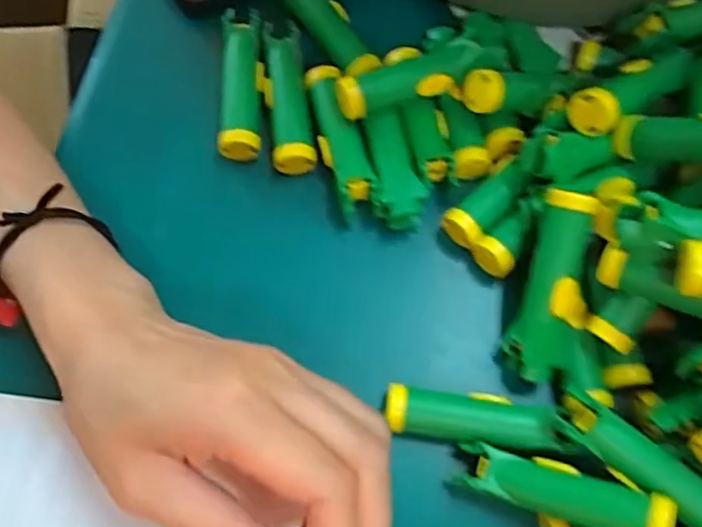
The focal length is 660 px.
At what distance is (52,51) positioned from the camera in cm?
64.8

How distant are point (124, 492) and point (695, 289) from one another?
207 millimetres

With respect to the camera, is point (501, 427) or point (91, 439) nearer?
point (91, 439)

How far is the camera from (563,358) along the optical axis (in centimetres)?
29.0

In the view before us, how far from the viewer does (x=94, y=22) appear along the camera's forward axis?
0.654 meters

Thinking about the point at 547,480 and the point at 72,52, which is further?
the point at 72,52

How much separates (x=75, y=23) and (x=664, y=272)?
0.605 m

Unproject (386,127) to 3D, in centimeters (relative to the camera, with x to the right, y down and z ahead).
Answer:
(1.7, -6.6, 32.2)

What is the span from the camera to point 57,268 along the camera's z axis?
0.264m

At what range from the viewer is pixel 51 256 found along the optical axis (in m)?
0.266

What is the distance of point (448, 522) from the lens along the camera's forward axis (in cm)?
28.1

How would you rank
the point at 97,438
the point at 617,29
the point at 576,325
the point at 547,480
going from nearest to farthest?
the point at 97,438
the point at 547,480
the point at 576,325
the point at 617,29

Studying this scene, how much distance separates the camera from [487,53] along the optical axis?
1.044ft

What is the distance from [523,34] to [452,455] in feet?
0.716

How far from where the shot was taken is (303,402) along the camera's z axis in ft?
0.727

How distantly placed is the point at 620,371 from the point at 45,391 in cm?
24.8

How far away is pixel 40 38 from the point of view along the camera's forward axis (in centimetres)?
63.9

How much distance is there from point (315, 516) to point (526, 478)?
0.320 ft

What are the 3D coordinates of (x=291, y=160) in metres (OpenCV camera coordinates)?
(-0.029, -0.050, 0.322)

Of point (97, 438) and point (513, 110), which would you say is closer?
point (97, 438)

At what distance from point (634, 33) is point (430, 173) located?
12.5 centimetres

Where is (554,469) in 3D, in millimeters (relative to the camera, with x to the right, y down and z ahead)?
(80, 81, 261)

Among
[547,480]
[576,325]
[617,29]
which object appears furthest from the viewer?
[617,29]
